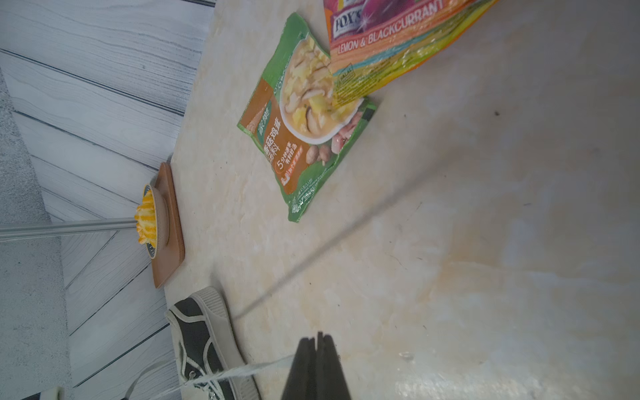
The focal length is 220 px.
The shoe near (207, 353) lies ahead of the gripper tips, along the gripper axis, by 0.143 m.
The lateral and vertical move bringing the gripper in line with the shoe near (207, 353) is 0.159 m left and 0.229 m down.
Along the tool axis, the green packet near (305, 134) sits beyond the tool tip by 0.150 m.
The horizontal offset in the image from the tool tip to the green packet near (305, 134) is 0.011 m left.
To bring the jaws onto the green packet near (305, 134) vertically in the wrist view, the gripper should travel 0.056 m up.
